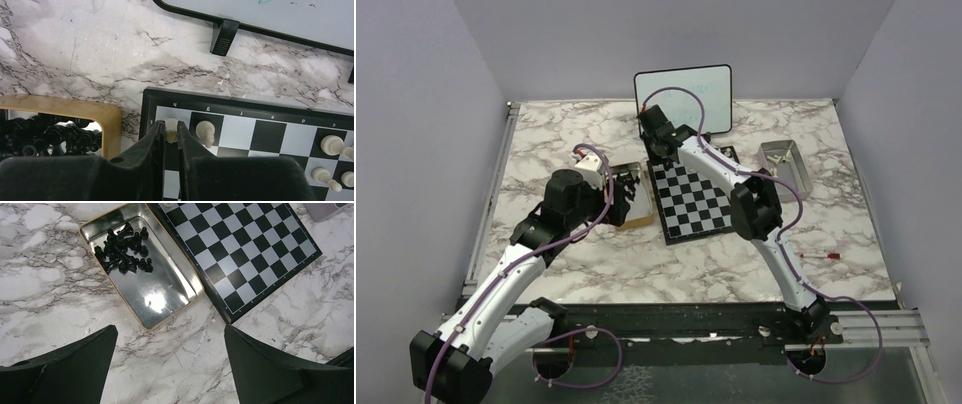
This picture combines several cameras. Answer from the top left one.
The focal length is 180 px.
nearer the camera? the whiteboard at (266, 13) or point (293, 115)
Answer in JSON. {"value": "whiteboard at (266, 13)"}
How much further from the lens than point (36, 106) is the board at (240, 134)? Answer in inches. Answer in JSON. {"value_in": 1.3}
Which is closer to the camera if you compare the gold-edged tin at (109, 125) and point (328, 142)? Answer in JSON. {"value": "gold-edged tin at (109, 125)"}
